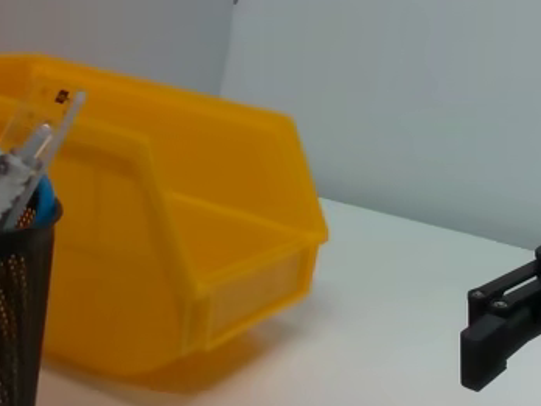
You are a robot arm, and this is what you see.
the spot at pixel x=538, y=0 depth:
799 mm
depth of the spot at pixel x=356, y=322:
579 mm
range to the spot at pixel x=176, y=343:
425 mm
viewer distance to the spot at pixel x=302, y=339:
542 mm
the spot at pixel x=349, y=338 camera distance:
555 mm
